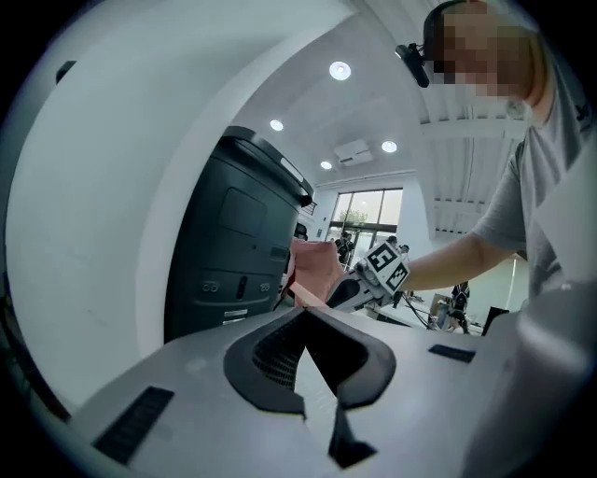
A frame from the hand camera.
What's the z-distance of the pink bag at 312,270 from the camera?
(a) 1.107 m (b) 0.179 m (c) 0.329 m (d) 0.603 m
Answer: a
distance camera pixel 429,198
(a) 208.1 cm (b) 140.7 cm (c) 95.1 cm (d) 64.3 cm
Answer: a
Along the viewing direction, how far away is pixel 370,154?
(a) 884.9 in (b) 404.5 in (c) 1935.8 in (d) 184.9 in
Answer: d
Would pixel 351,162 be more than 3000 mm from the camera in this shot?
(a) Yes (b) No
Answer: a
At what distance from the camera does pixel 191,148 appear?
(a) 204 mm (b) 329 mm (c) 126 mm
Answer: a
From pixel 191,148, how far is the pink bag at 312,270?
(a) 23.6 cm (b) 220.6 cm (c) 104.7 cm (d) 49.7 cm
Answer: c
